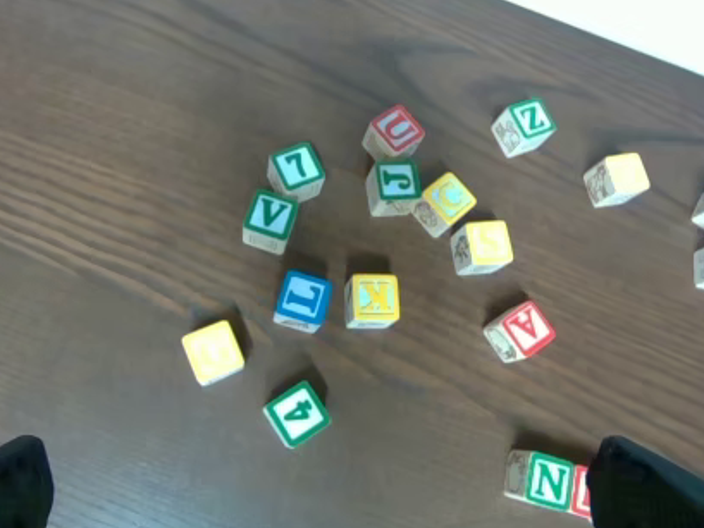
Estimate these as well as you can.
Can you tell how far the point at (322,86) is from the camera, in cm? A rough figure will do.
44
Can you tell how far the point at (436,210) is from the camera, in cm? A rough figure will do.
39
Can you tell how far the point at (494,66) is from the camera, in cm? A rough figure will do.
47
Can you tell how far the point at (582,238) is from the camera, in cm? A rough figure will do.
44
